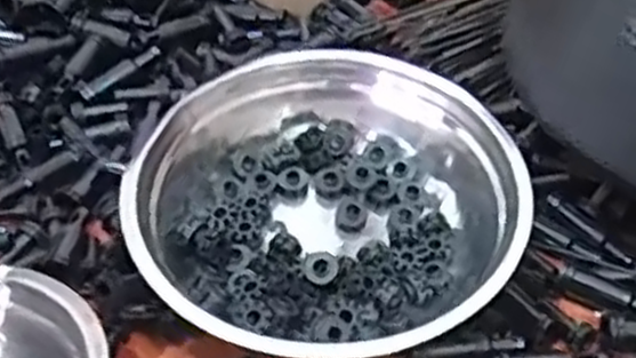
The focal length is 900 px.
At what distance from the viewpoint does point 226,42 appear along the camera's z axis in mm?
724

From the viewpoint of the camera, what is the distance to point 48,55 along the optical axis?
26.66 inches

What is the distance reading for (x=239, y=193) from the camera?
56.8cm

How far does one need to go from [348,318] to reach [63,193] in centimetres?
22.3

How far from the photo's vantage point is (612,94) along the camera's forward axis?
0.536 metres

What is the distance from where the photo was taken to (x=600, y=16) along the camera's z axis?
53.3cm

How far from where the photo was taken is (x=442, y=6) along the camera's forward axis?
770mm

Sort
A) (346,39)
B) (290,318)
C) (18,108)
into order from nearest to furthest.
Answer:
(290,318), (18,108), (346,39)

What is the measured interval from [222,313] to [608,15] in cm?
28.6

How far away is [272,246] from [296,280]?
3.1 cm

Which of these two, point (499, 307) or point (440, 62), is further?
point (440, 62)

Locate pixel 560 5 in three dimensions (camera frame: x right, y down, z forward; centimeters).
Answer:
(15.0, -10.7, 54.6)

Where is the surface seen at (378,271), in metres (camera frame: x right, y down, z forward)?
(0.035, 0.053, 0.520)

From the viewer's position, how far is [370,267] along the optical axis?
521mm

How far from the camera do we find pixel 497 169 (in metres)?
0.511

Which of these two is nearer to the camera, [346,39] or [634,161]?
[634,161]

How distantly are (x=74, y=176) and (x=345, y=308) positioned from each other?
224mm

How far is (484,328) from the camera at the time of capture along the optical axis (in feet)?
1.691

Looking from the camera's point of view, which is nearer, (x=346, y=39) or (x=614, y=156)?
(x=614, y=156)

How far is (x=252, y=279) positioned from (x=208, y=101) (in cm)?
11.6

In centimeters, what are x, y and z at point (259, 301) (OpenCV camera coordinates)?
(-3.1, 6.6, 49.4)

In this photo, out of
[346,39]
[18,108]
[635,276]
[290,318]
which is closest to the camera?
[290,318]

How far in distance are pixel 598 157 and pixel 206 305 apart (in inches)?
9.78
